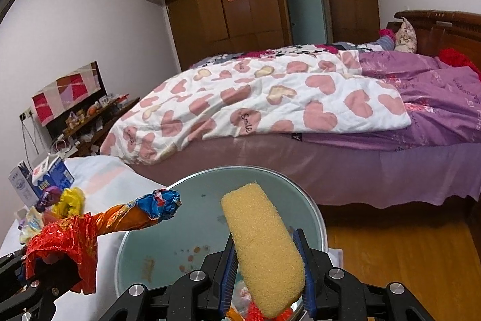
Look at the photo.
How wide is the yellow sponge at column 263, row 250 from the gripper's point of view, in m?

0.029 meters

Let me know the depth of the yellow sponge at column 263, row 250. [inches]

3.8 inches

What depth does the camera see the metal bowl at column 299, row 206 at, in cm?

21.2 centimeters

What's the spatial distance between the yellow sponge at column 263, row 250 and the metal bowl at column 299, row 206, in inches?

4.8 inches

